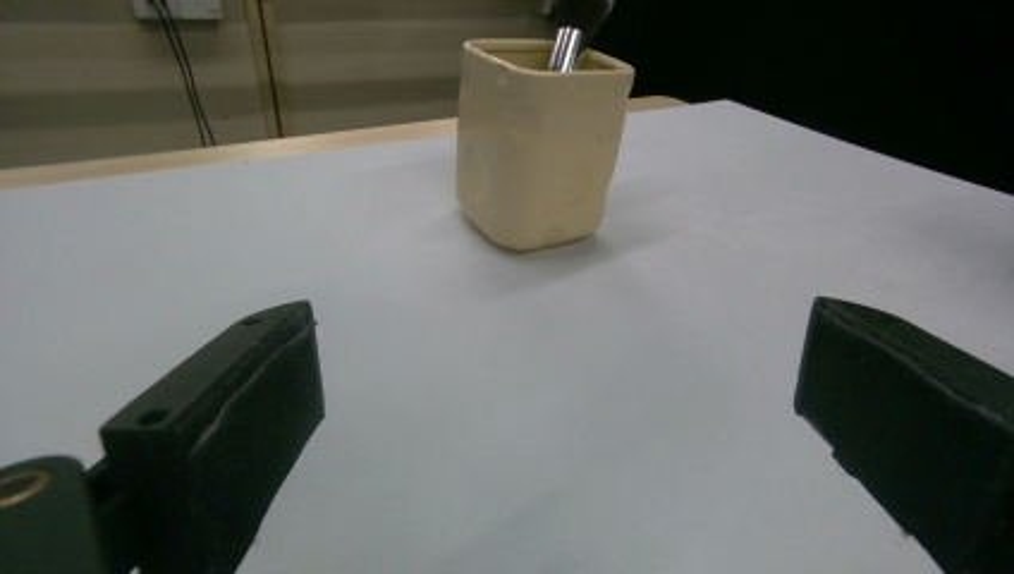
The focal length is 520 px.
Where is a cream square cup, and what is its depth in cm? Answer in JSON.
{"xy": [539, 115], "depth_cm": 26.6}
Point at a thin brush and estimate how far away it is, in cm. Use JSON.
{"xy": [582, 29], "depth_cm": 30.8}
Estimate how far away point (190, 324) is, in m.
0.24
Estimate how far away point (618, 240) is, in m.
0.35
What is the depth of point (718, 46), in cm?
122.1
